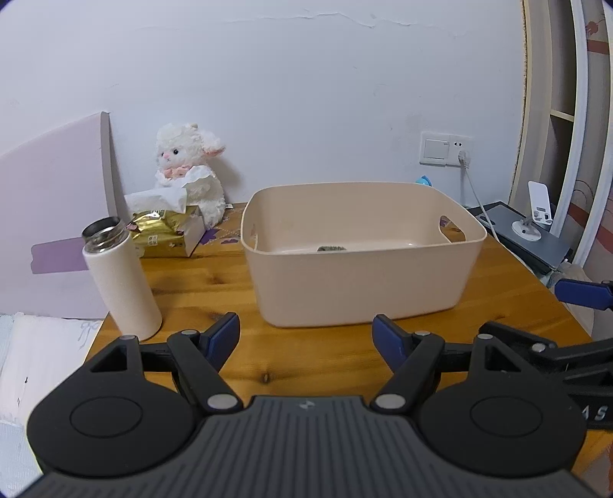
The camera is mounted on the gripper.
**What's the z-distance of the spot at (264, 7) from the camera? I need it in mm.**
455 millimetres

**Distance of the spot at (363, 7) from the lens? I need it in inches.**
18.7 inches

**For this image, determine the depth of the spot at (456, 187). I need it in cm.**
74.9 centimetres

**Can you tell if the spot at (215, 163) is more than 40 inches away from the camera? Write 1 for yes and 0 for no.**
0

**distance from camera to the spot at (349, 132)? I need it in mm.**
638 millimetres

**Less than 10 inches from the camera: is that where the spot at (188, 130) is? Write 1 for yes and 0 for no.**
0

